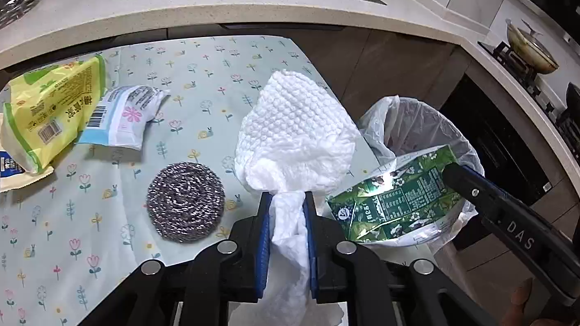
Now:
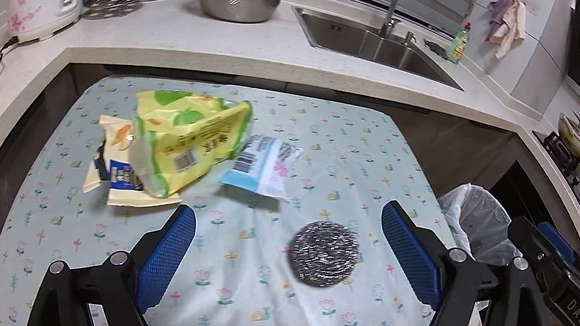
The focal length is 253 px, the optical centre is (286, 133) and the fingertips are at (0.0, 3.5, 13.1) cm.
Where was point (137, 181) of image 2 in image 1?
[17, 164]
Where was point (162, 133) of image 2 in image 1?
[16, 109]
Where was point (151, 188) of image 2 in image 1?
[27, 167]
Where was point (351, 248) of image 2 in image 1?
[209, 190]
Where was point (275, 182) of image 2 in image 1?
[124, 130]
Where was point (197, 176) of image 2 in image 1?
[65, 144]
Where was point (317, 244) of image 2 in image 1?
[165, 190]
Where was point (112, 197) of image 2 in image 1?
[2, 186]
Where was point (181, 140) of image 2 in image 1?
[39, 112]
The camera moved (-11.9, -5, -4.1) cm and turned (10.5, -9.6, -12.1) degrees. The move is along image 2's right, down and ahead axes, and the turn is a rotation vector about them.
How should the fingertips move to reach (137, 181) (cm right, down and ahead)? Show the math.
Match in image 1: (17, 164)
Lens distortion: too large to triangulate
Depth by eye ≈ 26.5 cm
Right of the camera ≈ -18.2 cm
Down from the camera ≈ 5.9 cm
From the fingertips = (right, down, depth) - fingertips = (-18.2, 5.9, 26.5) - (0.0, 3.5, 13.1) = (-18.2, 2.4, 13.4) cm
Between the fingers? no
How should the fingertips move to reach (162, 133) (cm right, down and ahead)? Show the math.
Match in image 1: (16, 109)
Lens distortion: too large to triangulate
Depth by eye ≈ 23.6 cm
Right of the camera ≈ -12.6 cm
Down from the camera ≈ 0.1 cm
From the fingertips = (right, down, depth) - fingertips = (-12.6, 0.1, 23.6) - (0.0, 3.5, 13.1) = (-12.6, -3.4, 10.5) cm
Between the fingers? no
